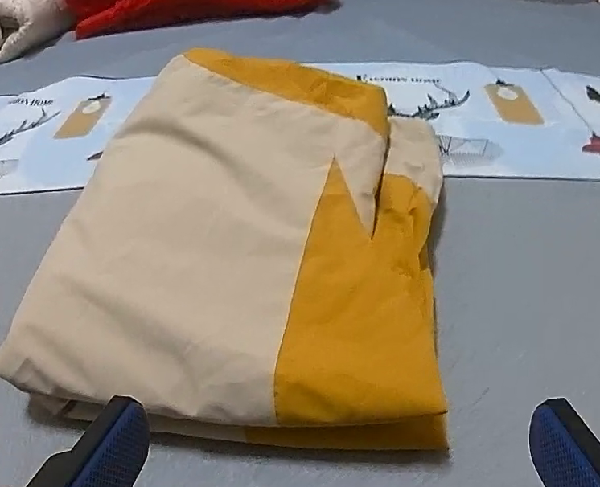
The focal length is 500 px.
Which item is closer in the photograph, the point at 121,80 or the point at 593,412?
the point at 593,412

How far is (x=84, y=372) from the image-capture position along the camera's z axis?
11.21 inches

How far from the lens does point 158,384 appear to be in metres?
0.281

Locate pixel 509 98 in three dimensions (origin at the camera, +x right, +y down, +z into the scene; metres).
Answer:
(0.290, -0.206, 0.632)

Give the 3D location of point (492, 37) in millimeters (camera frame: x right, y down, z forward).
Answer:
(354, -390, 825)

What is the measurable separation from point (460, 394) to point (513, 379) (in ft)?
0.138

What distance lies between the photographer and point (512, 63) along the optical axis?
73.2cm

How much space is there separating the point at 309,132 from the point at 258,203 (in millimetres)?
98

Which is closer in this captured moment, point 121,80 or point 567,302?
point 567,302

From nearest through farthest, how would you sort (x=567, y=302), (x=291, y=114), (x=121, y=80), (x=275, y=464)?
(x=275, y=464), (x=567, y=302), (x=291, y=114), (x=121, y=80)

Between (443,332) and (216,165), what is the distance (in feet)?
0.725

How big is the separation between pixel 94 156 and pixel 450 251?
0.425 meters

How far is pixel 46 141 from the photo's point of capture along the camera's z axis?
2.027 ft

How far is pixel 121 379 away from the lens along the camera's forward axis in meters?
0.282

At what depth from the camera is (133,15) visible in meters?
0.927

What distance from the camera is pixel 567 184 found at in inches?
18.80

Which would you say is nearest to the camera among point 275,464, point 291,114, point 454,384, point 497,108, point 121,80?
point 275,464

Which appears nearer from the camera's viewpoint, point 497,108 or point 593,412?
point 593,412

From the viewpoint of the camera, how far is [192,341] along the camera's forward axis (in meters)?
0.291

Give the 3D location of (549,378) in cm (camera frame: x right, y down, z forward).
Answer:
(17.3, 9.4, 30.7)

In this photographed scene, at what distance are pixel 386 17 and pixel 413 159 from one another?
1.952 feet

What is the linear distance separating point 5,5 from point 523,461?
1172 millimetres

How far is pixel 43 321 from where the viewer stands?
0.996ft
